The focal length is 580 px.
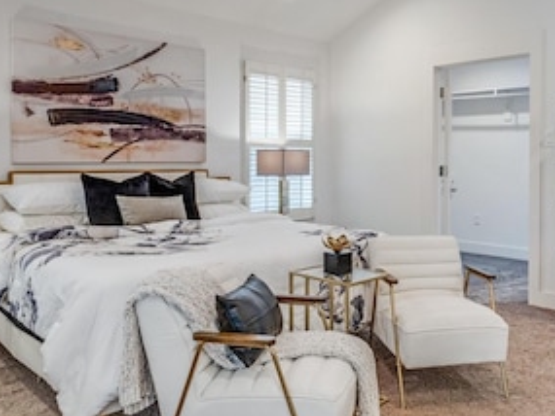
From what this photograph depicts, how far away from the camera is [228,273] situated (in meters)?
3.17

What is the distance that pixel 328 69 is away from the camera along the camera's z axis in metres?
6.61

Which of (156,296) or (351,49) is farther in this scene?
(351,49)

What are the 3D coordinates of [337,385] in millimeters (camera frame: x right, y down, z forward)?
(248, 690, 2305)

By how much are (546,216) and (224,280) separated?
3002 millimetres

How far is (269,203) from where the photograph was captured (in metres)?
6.19

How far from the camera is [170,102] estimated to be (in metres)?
5.36

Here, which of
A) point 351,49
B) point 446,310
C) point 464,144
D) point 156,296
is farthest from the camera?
point 464,144

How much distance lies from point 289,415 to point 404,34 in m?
4.54

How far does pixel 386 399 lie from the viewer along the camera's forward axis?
309cm

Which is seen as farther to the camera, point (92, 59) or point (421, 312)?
point (92, 59)

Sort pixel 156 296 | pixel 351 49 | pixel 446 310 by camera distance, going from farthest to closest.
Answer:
pixel 351 49, pixel 446 310, pixel 156 296

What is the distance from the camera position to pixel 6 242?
156 inches

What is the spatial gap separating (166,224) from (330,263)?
1476 millimetres

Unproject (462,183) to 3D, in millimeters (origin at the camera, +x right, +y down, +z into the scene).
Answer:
(2519, -332, 7574)

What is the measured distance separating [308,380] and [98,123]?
11.0 feet

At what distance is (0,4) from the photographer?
4.44 metres

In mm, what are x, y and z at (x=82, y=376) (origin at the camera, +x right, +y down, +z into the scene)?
(-822, 719, 2687)

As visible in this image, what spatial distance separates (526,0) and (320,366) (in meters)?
3.87

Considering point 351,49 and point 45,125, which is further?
point 351,49

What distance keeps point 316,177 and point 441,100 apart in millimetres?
1692

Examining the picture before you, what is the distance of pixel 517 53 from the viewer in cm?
477

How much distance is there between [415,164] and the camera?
580cm
